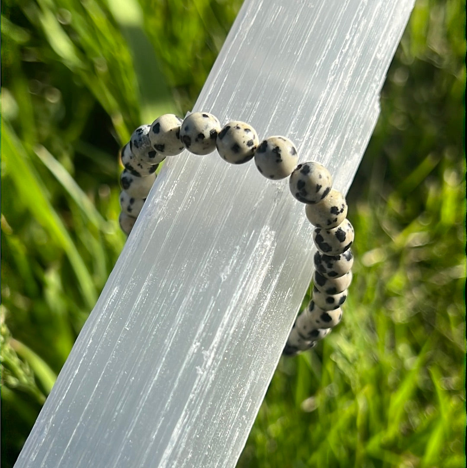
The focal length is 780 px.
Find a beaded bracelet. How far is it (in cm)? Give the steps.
Pixel: (272, 168)
Opposite edges: (154, 121), (350, 277)
Size in pixels = sqrt((350 - 154)**2 + (277 - 121)**2) = 251 px
Actual size ~ 5.0 cm
Depth = focal length * actual size / size in pixels = 780 * 5.0 / 251 = 15.5 cm
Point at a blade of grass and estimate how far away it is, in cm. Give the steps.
Pixel: (70, 186)
Opposite edges: (36, 146), (101, 227)
Size in pixels = sqrt((101 - 36)**2 + (227 - 146)**2) = 104 px
Actual size ~ 3.1 cm
Depth = focal length * actual size / size in pixels = 780 * 3.1 / 104 = 23.2 cm
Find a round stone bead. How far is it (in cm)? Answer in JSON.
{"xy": [310, 182], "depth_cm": 14.7}
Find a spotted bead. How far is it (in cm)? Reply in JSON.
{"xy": [327, 211], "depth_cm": 15.1}
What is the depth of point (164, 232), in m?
0.149
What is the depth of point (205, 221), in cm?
15.0
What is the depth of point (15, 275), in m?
0.227
